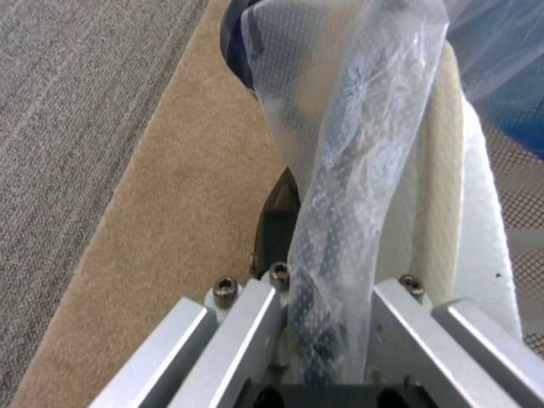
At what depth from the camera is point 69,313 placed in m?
0.32

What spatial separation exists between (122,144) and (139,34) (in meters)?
0.19

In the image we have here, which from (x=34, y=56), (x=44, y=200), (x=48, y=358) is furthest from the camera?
(x=34, y=56)

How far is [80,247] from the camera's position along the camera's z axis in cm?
35.2

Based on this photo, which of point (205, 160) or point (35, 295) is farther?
point (205, 160)

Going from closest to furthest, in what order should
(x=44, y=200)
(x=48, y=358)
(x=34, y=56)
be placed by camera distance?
1. (x=48, y=358)
2. (x=44, y=200)
3. (x=34, y=56)

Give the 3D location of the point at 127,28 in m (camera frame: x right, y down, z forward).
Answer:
(-0.265, -0.246, 0.503)

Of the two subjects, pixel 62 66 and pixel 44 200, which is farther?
pixel 62 66

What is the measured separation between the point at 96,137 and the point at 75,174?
5.2 centimetres

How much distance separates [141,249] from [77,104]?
21.0cm

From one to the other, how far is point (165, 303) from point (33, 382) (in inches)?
5.64

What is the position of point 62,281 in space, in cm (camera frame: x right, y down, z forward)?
(-25.7, 6.9, 33.7)

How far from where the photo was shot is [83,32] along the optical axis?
477mm

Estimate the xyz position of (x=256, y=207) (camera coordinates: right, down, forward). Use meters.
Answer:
(-0.023, 0.001, 0.430)

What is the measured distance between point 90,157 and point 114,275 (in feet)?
0.46

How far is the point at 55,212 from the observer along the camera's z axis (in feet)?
1.18

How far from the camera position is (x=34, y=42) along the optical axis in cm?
44.8

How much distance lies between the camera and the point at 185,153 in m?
0.44

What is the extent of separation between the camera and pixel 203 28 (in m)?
0.54

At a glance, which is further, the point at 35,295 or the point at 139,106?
the point at 139,106

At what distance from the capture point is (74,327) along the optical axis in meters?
0.32

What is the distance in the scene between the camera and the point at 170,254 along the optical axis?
376 millimetres

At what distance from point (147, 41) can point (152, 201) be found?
25.6 cm
